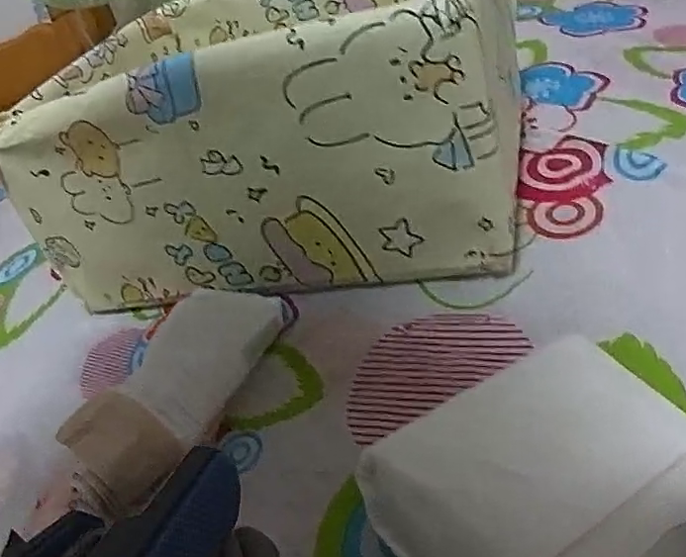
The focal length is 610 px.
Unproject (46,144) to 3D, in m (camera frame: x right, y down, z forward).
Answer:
(-0.110, -0.047, 0.200)

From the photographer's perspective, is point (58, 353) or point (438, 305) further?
point (58, 353)

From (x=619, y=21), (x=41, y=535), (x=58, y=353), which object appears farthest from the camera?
(x=619, y=21)

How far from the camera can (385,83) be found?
16.2 centimetres

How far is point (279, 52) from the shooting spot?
162 millimetres

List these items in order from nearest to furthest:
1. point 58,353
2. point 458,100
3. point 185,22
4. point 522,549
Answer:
point 522,549, point 458,100, point 58,353, point 185,22

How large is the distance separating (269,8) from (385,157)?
0.171 metres

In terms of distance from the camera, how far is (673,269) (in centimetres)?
17.8

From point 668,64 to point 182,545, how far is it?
0.346 m

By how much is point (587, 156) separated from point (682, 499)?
180 mm

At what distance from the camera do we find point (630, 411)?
123mm

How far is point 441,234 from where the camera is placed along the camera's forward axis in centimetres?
19.1

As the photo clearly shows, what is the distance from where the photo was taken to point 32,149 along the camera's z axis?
20.2cm

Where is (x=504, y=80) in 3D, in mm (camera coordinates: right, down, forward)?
(54, -69, 198)

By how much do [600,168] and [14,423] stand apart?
0.269 metres

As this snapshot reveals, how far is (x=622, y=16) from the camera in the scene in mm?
389

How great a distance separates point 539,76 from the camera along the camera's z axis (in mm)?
329

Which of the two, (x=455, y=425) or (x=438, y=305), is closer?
(x=455, y=425)

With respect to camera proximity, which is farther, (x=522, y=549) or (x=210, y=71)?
(x=210, y=71)

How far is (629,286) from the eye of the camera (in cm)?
18.0

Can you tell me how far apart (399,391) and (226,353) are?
0.185 ft

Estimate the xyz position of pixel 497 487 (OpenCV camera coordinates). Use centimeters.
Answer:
(3.0, 4.2, 11.5)

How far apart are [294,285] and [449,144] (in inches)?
3.20
